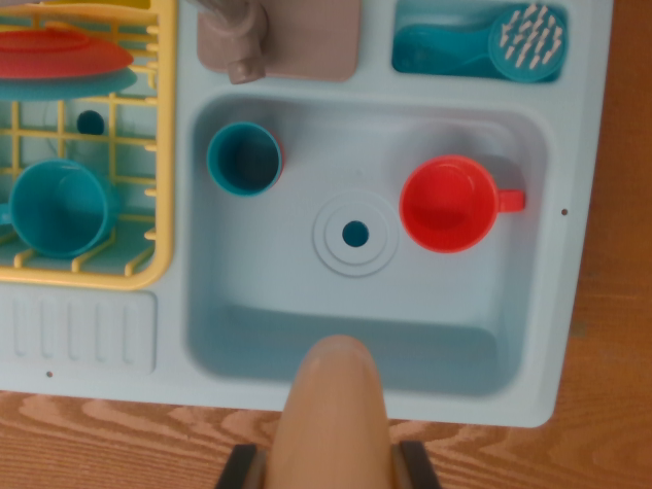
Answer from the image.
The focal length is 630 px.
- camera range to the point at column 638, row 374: 19.0in.
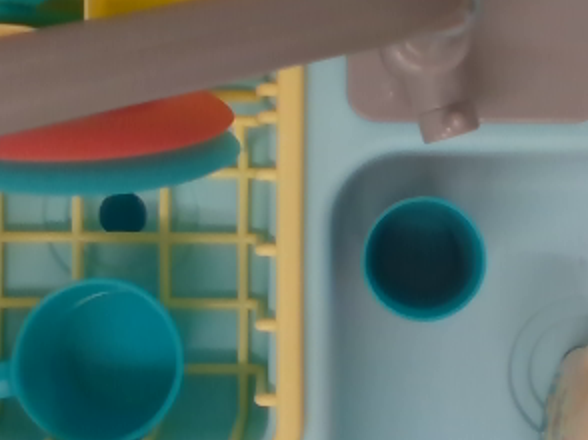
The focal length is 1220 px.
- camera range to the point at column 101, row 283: 16.6in.
